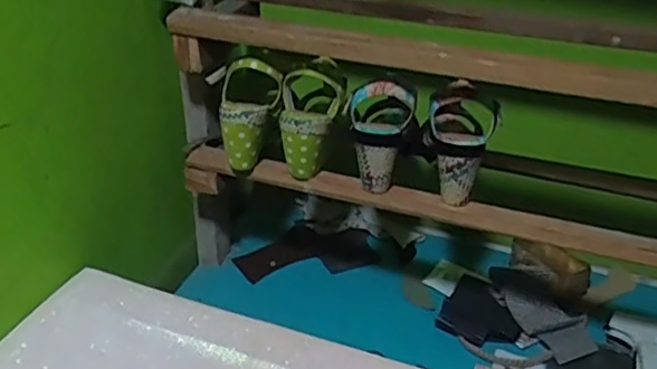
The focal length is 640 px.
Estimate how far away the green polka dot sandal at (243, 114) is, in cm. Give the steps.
Endpoints: (256, 58), (237, 171)
Real span ≈ 14.9 cm
Apparent span = √((256 - 237)² + (171 - 58)²) = 115 px
Distance from the camera = focal length × real span / apparent span = 640 × 14.9 / 115 = 82.9 cm
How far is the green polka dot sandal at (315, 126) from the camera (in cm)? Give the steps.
Endpoints: (328, 76), (292, 177)
Real span ≈ 13.7 cm
Apparent span = √((328 - 292)² + (177 - 76)²) = 107 px
Distance from the camera = focal length × real span / apparent span = 640 × 13.7 / 107 = 81.9 cm
